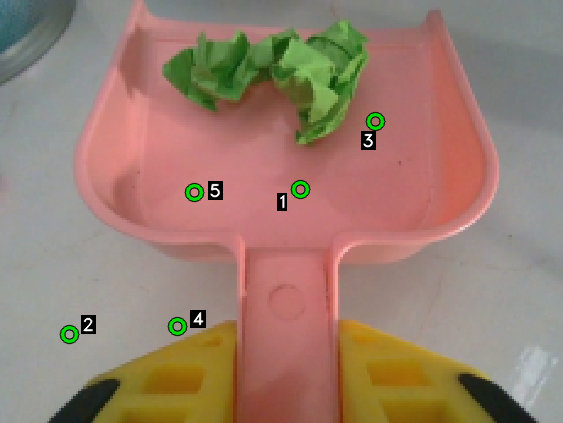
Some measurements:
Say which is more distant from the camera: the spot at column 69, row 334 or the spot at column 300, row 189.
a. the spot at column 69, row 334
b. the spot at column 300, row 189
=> a.
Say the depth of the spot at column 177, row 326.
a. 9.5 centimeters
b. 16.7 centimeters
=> b.
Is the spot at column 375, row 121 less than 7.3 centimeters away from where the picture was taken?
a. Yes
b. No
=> b.
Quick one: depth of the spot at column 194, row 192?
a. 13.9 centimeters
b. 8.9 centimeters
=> a.
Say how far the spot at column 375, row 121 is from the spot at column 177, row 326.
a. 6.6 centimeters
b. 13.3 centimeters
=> b.
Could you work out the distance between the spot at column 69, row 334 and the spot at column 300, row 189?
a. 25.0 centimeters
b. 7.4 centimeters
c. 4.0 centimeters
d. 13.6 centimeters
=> d.
